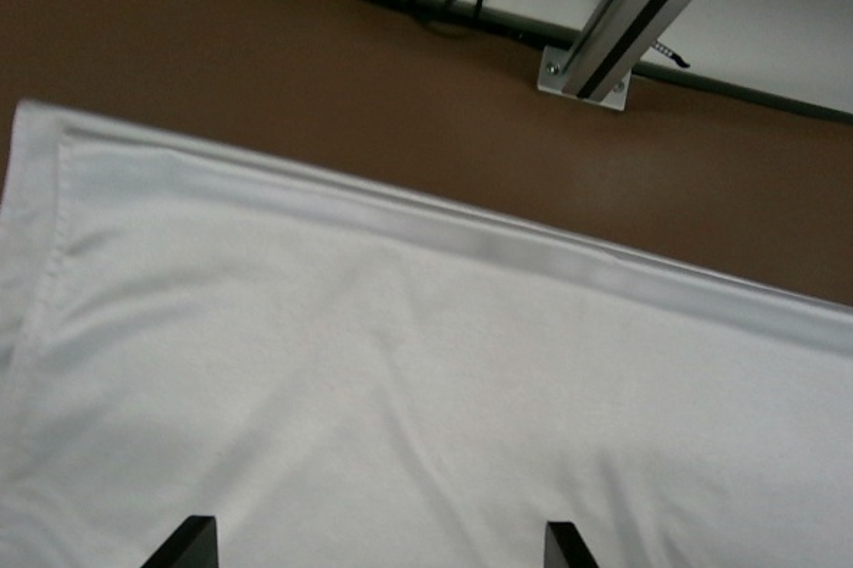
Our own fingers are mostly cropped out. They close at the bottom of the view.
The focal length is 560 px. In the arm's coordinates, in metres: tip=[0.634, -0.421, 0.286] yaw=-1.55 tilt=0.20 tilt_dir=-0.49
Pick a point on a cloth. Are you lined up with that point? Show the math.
Cloth: at (376, 376)
Where the gripper would land: (370, 444)
Error right in the image ≈ 0.005 m
Error up in the image ≈ 0.055 m
Image right, in the arm's axes = (cos(yaw), sin(yaw)) = (cos(-1.55), sin(-1.55)) = (0.021, -1.000)
Image up, in the arm's axes = (-sin(yaw), cos(yaw)) = (1.000, 0.021)
Move = error right * image right + error up * image up = 0.005 * (0.021, -1.000) + 0.055 * (1.000, 0.021) = (0.055, -0.004) m
Target = tip + move = (0.634, -0.421) + (0.055, -0.004) = (0.689, -0.425) m
Distance to move = sqrt(0.055^2 + (-0.004)^2) = 0.055 m
Lined up (within 0.02 m)? 0.055 >= 0.02, so no
